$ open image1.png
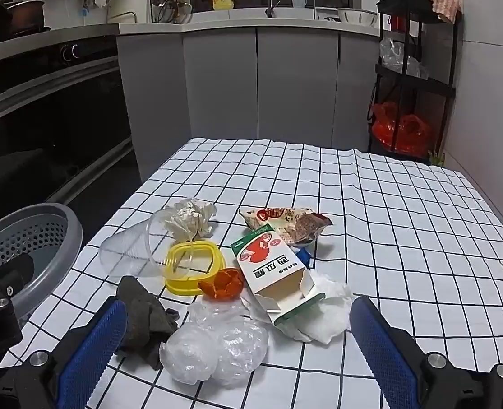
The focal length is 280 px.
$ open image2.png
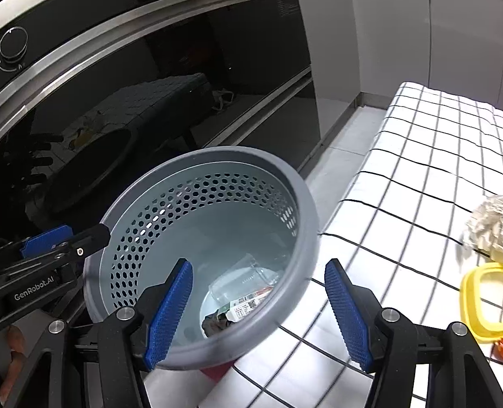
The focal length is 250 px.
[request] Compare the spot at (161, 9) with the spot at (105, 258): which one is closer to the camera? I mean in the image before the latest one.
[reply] the spot at (105, 258)
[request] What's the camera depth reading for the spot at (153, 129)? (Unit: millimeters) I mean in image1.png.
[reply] about 1024 mm
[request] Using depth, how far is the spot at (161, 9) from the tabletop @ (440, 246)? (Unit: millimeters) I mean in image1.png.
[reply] about 1723 mm
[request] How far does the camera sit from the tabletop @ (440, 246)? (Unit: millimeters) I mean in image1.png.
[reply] about 329 mm
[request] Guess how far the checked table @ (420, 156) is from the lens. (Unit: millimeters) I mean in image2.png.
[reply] about 256 mm
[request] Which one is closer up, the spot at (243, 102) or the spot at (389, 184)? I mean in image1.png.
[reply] the spot at (389, 184)
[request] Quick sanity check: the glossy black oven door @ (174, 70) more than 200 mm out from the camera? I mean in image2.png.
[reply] yes
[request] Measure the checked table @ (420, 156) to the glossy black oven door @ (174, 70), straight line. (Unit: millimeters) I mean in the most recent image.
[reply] about 391 mm
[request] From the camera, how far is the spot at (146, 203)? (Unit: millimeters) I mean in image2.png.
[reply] about 336 mm
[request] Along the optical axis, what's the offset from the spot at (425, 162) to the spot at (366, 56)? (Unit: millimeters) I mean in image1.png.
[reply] about 167 mm
